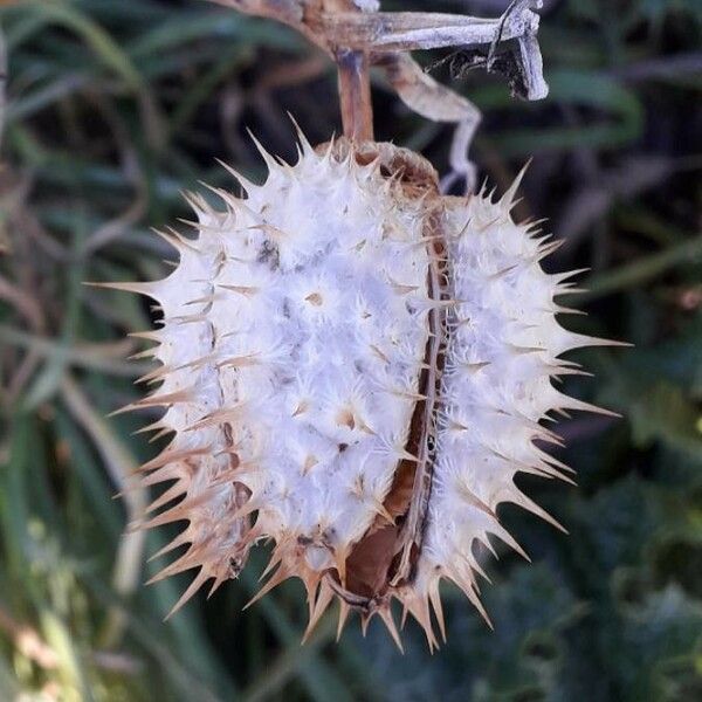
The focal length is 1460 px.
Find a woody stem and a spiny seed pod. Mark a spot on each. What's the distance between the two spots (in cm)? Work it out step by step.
Woody stem: pixel (355, 94), depth ≈ 14.3 cm
Spiny seed pod: pixel (352, 379), depth ≈ 13.5 cm
Difference across the image ≈ 2.8 cm
Depth difference = 14.3 - 13.5 = 0.8 cm
Straight-line distance = √(difference across the image² + depth difference²) = √(2.8² + 0.8²) = 2.9 cm
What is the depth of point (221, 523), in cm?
14.5
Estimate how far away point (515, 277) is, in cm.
14.1
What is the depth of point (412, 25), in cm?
14.1
